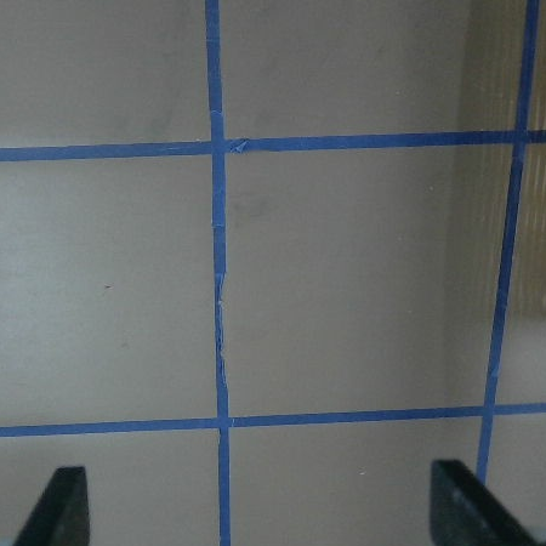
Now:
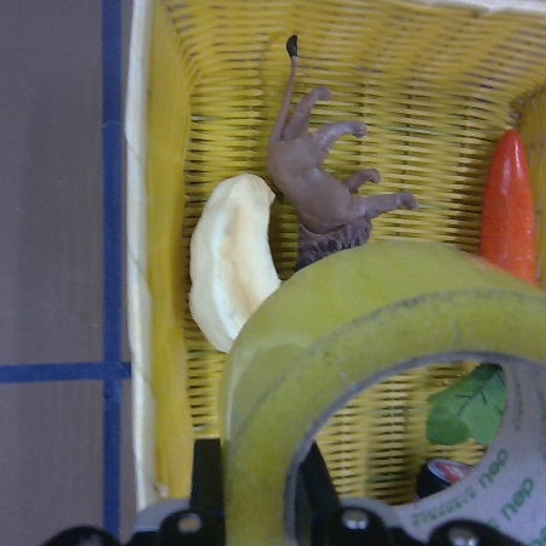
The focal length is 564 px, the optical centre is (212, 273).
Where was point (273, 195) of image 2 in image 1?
out of view
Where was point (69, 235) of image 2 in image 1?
[501, 34]
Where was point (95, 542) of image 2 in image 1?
on the gripper
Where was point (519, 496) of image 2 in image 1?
out of view
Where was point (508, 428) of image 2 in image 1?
out of view
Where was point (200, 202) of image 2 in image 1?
out of view
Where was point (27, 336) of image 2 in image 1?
[466, 111]
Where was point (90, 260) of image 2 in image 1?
[514, 53]
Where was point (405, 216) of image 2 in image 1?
out of view
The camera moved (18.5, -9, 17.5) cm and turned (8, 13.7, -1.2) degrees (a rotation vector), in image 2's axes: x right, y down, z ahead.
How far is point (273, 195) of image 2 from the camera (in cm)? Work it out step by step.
Match in image 1: out of view, so can't triangulate
Depth ≈ 29.7 cm
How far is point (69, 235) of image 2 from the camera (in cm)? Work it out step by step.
Match in image 1: (501, 34)
Lens distortion: small
Corrected for the turn = (501, 34) rotated by (-8, -13.7, 1.2) degrees = (341, 142)
Parallax in x = 341 - 69 = 272 px
Pixels from centre = 341 - 212 = 129 px
Depth = (focal length · move right - pixels from centre · move ahead) / parallax = (564 · 18.5 - 129 · 17.5) / 272 = (10434 - 2257.5) / 272 = 8176.5 / 272 = 30.1 cm
